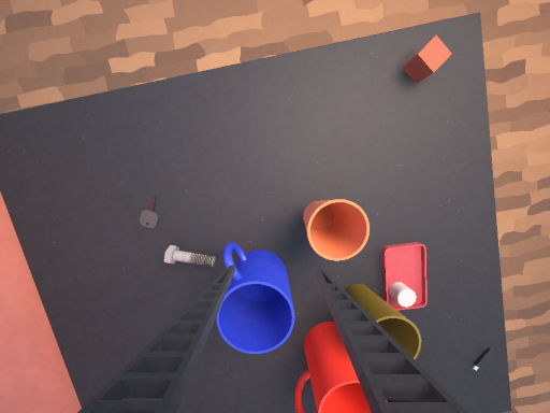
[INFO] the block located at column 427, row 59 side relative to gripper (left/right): right
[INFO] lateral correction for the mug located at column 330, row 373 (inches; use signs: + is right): +2.7
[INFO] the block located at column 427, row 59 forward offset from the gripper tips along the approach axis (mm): 138
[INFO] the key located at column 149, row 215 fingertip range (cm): 24.4
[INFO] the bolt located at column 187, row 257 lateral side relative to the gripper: left
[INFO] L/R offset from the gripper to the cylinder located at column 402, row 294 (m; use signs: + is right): +0.192
